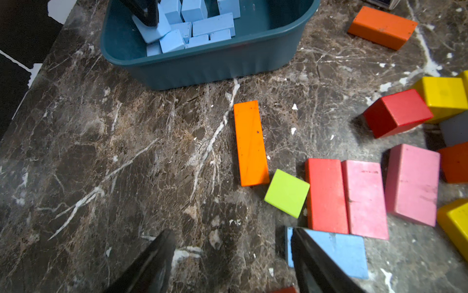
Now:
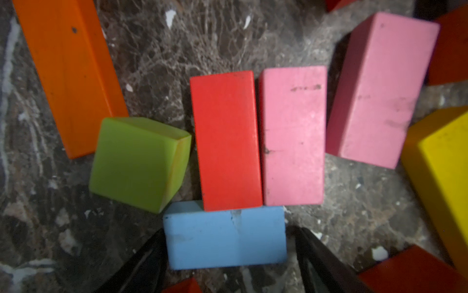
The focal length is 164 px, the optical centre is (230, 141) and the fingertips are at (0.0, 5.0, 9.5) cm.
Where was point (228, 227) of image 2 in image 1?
[327, 243]
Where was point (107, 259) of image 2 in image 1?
[235, 257]
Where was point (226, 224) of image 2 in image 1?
[326, 240]
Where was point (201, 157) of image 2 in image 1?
[312, 197]
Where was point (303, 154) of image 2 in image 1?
[372, 206]
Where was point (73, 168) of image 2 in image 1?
[230, 193]
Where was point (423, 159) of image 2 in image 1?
[453, 224]
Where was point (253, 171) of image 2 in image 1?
[342, 211]
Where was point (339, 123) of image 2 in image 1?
[391, 193]
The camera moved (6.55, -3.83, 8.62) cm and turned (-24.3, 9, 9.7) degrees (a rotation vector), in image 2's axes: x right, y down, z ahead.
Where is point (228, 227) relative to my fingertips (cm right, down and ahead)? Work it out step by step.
Match in image 1: (327, 243)
Lens distortion: small
With the camera's turn undone = (327, 243) rotated by (24.3, -9, -9.7) degrees = (293, 147)
Disparity in y = 147 - 227 = -80 px
Pixels from centre = 147 - 141 = 6 px
Depth = (focal length * move down - pixels from centre * move ahead) / disparity = (164 * (-3.83) - 6 * 8.62) / (-80) = (-628.12 - 51.72) / (-80) = -679.84 / (-80) = 8.5 cm
Right of the camera ~ -0.1 cm
Down from the camera ~ 4.2 cm
Offset = (right, down, depth) - fingertips = (-0.1, 4.2, 8.5) - (0.0, 5.0, 9.5) = (-0.1, -0.8, -1.0) cm
Between the fingers? maybe
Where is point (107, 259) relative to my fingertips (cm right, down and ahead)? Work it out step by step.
Match in image 1: (235, 257)
Lens distortion: small
With the camera's turn undone = (235, 257) rotated by (24.3, -9, -9.7) degrees = (221, 173)
Disparity in x = 221 - 107 = 114 px
Pixels from centre = 221 - 230 = -9 px
Depth = (focal length * move right - pixels from centre * move ahead) / disparity = (164 * 6.55 - (-9) * 8.62) / 114 = (1074.2 - (-77.58)) / 114 = 1151.78 / 114 = 10.1 cm
Right of the camera ~ -7.5 cm
Down from the camera ~ 6.8 cm
Offset = (right, down, depth) - fingertips = (-7.5, 6.8, 10.1) - (0.0, 5.0, 9.5) = (-7.5, 1.8, 0.6) cm
Between the fingers? no
